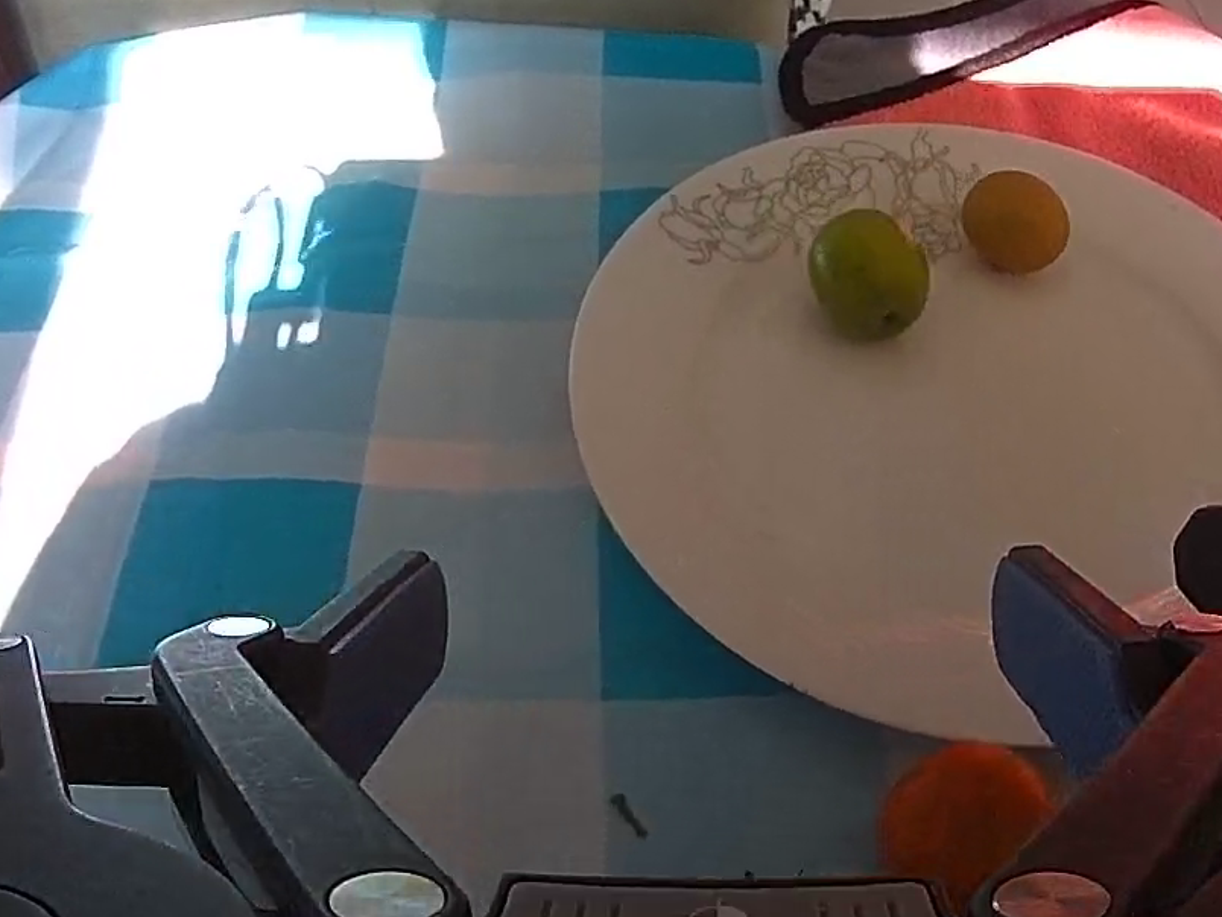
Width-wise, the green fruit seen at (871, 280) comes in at 28 millimeters.
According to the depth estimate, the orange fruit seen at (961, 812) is 182 millimeters from the camera.
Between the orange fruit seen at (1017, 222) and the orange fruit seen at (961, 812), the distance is 167 millimeters.
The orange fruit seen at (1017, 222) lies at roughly 301 millimeters from the camera.
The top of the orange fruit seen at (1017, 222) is 26 millimeters above the tabletop.
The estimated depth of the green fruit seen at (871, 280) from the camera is 286 millimeters.
